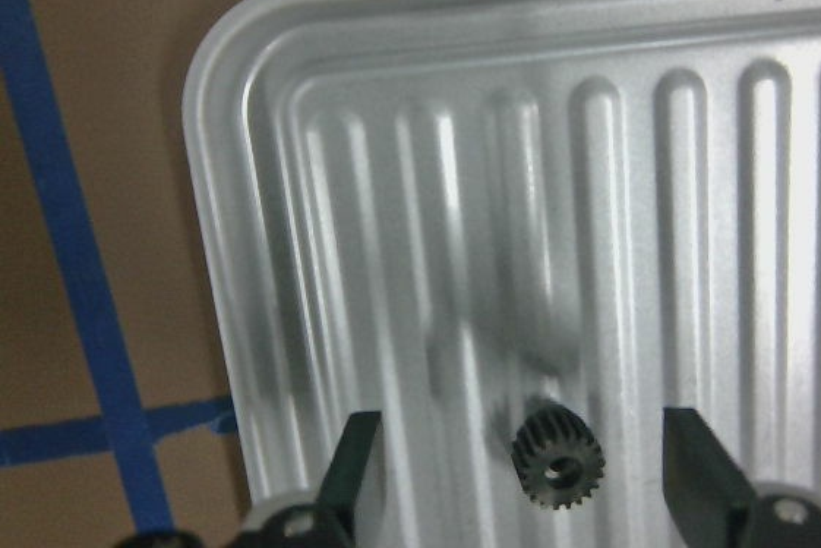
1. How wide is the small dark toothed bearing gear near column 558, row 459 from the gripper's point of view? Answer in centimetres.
2.1
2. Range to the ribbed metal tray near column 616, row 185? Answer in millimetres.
166
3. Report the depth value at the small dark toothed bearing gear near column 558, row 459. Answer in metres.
0.169
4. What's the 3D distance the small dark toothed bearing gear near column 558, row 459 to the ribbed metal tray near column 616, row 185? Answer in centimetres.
6.9
